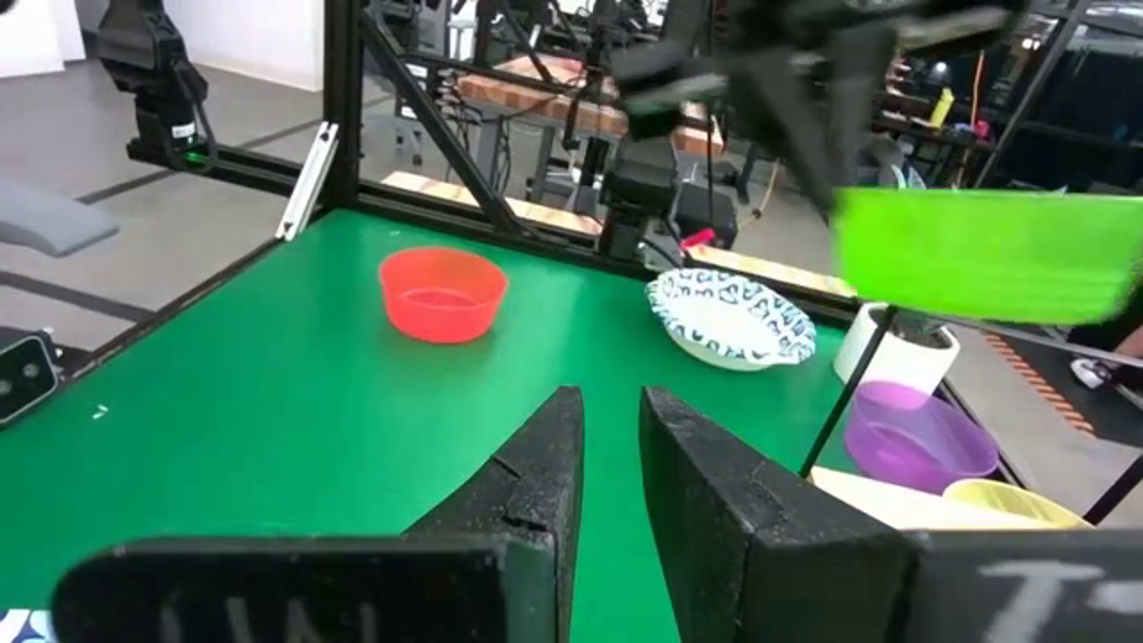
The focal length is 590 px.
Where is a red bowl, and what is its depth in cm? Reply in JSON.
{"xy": [442, 284], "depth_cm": 56.4}
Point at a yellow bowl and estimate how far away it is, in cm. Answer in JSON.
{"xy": [990, 493], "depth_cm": 40.0}
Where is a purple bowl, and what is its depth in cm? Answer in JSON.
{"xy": [918, 447], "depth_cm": 50.5}
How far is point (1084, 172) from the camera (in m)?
3.150
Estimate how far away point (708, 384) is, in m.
0.531
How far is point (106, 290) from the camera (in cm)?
167.9
